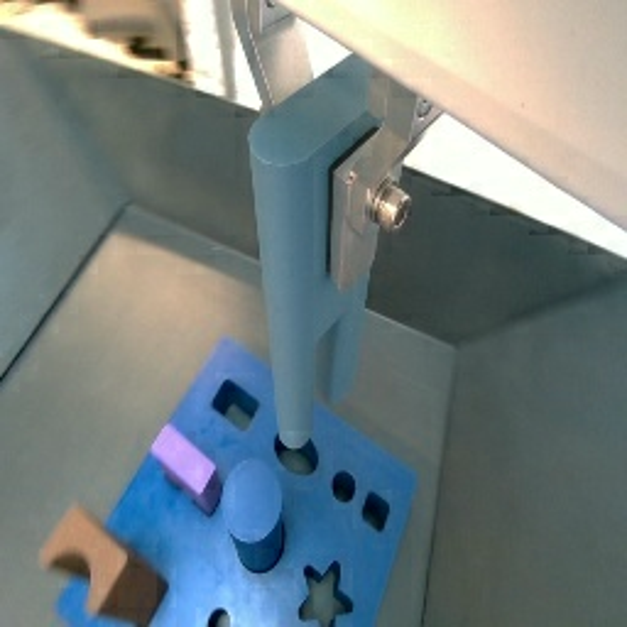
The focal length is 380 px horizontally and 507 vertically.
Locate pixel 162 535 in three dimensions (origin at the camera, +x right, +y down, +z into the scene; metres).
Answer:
(-0.125, 0.145, 0.331)

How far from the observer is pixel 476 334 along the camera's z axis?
465 millimetres

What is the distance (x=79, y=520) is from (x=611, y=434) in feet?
1.324

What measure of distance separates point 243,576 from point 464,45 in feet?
1.096

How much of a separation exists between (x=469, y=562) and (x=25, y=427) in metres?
0.466

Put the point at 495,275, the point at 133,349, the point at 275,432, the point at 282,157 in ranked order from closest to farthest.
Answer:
the point at 282,157
the point at 275,432
the point at 495,275
the point at 133,349

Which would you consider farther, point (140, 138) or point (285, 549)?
point (140, 138)

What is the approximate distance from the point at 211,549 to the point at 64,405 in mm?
227

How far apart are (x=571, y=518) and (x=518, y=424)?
0.264 ft

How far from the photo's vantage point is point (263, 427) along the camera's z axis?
1.233ft

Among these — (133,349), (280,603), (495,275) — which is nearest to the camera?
(280,603)

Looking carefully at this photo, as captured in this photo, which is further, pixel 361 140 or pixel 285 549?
pixel 285 549

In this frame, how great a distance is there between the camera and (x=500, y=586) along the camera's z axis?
0.319 meters

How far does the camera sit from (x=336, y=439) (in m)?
0.375

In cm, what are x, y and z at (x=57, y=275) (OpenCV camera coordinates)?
(-31.7, -3.6, 48.3)

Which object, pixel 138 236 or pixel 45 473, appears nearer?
pixel 45 473

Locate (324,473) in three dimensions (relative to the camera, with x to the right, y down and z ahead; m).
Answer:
(0.017, 0.114, 0.360)

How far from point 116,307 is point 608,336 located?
54.0cm

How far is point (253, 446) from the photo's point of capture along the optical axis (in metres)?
0.367

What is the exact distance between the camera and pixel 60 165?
1.630 feet

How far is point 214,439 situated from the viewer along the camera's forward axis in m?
0.368

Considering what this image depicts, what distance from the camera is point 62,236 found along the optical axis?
49.1 centimetres

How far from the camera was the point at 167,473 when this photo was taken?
0.329 m
